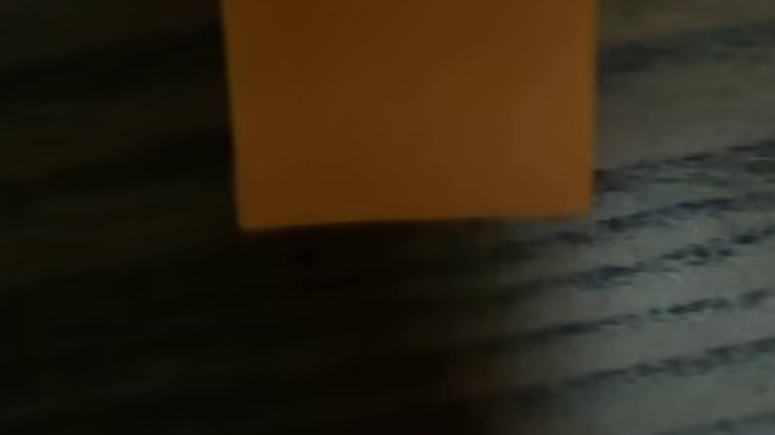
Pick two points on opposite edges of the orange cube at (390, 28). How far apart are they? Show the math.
Real size: about 2.5 cm
Opposite edges: (227, 30), (596, 27)
Size in the image = sqrt((596 - 227)^2 + (30 - 27)^2) = 369 px
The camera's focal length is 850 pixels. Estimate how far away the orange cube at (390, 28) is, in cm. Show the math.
Distance = focal length * real size / size in the image = 850 * 2.5 / 369 = 5.8 cm
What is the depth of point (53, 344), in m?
0.090
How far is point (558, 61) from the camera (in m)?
0.058
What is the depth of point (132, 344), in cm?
9.1
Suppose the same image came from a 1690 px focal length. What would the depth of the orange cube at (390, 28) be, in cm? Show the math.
Distance = focal length * real size / size in the image = 1690 * 2.5 / 369 = 11.4 cm
